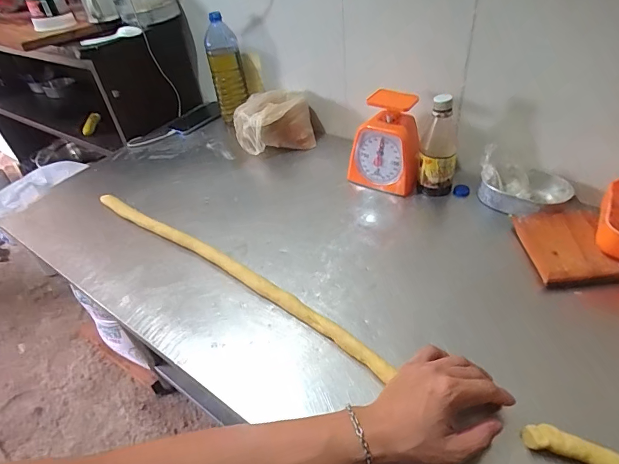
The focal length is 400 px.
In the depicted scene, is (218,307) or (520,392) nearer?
(218,307)

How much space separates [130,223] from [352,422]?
1.793 feet

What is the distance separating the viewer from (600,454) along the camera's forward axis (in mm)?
383

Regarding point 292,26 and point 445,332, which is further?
point 292,26

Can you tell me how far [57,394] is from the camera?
4.348 ft

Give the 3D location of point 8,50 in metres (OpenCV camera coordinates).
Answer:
(-0.740, -0.445, 0.982)

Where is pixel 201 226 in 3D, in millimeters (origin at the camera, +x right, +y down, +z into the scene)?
(-196, -9, 727)

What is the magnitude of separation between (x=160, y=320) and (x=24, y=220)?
1.396 ft

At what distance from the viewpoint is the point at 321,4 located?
0.889 meters

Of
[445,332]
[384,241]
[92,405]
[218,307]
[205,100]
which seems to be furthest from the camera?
[92,405]

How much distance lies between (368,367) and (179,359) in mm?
248

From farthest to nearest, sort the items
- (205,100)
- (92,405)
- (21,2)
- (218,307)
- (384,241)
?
(92,405), (205,100), (21,2), (384,241), (218,307)

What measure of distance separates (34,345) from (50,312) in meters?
0.154

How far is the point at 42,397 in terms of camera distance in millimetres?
1326

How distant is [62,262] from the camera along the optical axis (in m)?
0.722

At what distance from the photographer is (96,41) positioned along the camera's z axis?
0.821 m

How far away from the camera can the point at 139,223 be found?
72.3 centimetres

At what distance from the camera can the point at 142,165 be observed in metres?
0.930

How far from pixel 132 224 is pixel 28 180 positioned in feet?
1.676

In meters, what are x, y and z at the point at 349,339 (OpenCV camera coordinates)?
(0.051, 0.136, 0.506)

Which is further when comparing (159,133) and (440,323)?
(159,133)

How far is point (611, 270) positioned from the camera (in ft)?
1.804

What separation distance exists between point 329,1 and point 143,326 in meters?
0.781
